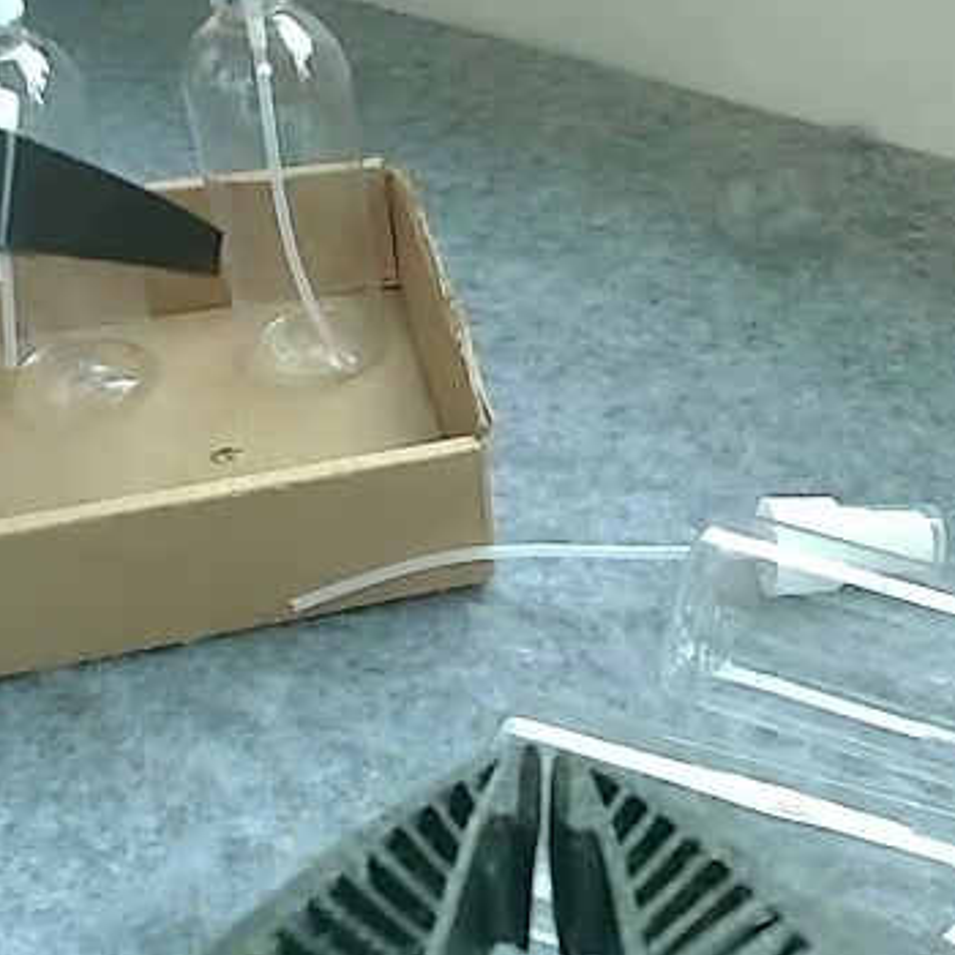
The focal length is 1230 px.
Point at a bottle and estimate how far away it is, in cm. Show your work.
Location: (266, 69)
Edges: (197, 146), (355, 115)
Size in the image = √((355 − 197)² + (146 − 115)²) = 161 px
Real size ≈ 3.9 cm
Depth = focal length × real size / size in the image = 1230 × 3.9 / 161 = 29.8 cm
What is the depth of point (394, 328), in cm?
36.5
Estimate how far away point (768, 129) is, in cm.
47.8
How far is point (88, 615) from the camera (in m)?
0.256
